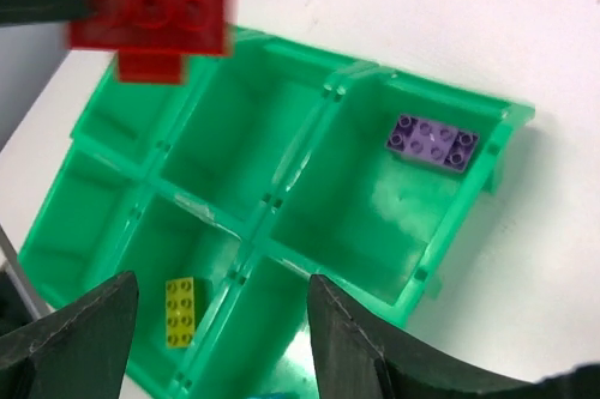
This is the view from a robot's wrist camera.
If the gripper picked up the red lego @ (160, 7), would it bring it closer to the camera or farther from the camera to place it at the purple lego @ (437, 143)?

farther

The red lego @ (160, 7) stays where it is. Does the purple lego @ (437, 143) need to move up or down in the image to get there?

up

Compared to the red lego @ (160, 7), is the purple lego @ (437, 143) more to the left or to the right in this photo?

right

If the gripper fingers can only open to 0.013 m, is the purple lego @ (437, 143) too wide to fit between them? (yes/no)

yes

